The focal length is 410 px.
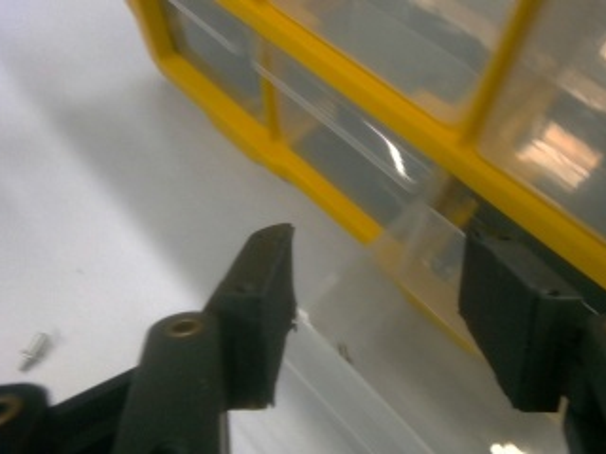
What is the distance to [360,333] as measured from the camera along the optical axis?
0.235 m

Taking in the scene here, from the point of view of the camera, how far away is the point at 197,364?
61 millimetres

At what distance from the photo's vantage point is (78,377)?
0.227 meters

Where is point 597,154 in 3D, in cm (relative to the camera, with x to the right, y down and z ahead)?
(9.0, -2.2, 11.7)

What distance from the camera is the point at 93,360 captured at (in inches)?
9.12

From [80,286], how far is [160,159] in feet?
0.327

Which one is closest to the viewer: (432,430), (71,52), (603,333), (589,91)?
(603,333)

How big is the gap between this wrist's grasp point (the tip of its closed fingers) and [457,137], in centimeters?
6.9

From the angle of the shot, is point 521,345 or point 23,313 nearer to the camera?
point 521,345

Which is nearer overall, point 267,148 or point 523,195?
point 523,195

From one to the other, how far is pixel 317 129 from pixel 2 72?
0.273 metres

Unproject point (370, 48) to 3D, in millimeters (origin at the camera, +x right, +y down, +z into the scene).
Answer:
(27, -72, 163)

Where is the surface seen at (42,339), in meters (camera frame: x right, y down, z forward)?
(-0.141, 0.061, 0.237)

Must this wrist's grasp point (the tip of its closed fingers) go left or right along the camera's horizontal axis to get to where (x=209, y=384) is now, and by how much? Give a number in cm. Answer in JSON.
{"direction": "left", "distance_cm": 3.2}

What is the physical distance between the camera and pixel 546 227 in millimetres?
139

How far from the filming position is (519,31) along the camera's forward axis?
0.362 feet

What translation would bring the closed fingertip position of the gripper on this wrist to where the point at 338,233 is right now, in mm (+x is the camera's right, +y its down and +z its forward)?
(4, -2, 158)

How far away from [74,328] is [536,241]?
0.788 ft

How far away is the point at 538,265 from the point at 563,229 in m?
0.075

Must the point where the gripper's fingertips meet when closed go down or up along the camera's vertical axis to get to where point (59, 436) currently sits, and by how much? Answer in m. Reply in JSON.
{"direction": "down", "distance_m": 0.023}

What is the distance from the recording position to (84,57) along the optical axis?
0.354 meters

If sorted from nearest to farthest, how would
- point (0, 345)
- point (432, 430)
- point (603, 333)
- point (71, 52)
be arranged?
1. point (603, 333)
2. point (432, 430)
3. point (0, 345)
4. point (71, 52)

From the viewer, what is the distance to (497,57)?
0.391 ft

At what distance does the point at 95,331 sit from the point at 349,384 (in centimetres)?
17.3

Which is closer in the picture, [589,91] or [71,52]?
[589,91]

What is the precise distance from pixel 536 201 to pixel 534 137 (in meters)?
0.024

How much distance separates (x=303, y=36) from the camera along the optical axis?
18.6 cm
